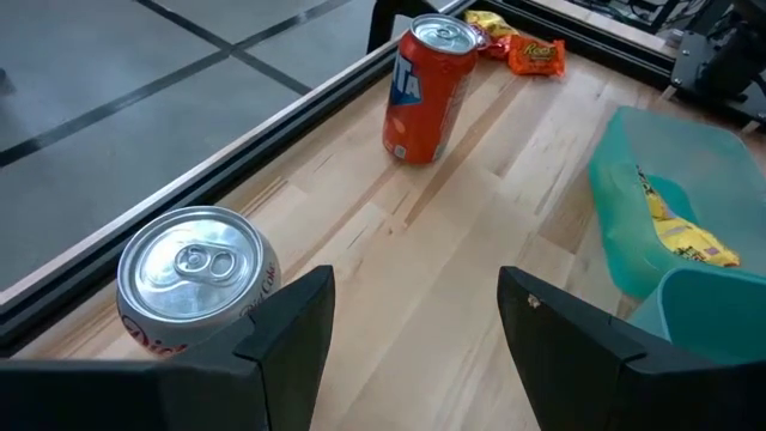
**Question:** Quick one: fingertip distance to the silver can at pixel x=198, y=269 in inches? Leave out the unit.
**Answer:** 3.7

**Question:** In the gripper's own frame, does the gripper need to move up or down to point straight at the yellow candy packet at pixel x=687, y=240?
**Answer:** down

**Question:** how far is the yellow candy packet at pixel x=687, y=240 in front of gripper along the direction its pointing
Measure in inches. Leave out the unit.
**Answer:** 8.6

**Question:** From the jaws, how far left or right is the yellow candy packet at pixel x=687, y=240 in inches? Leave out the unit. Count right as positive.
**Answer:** 10.1

